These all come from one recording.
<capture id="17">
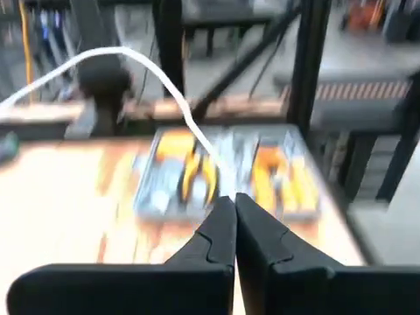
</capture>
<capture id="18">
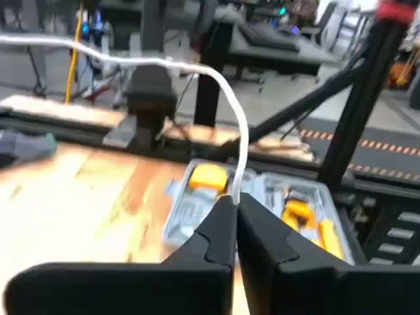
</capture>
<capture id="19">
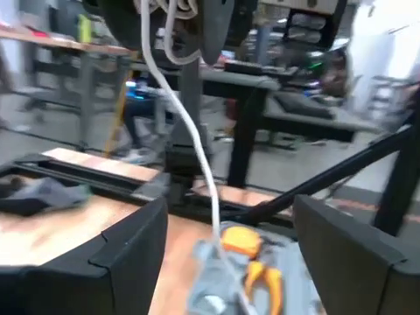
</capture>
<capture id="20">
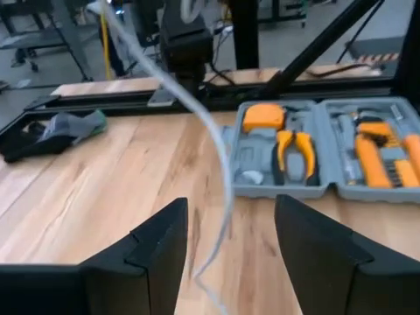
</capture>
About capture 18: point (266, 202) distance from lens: 18.3 inches
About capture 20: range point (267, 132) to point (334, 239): 14.2 inches
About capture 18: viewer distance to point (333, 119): 113.4 inches
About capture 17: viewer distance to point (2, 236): 14.4 inches
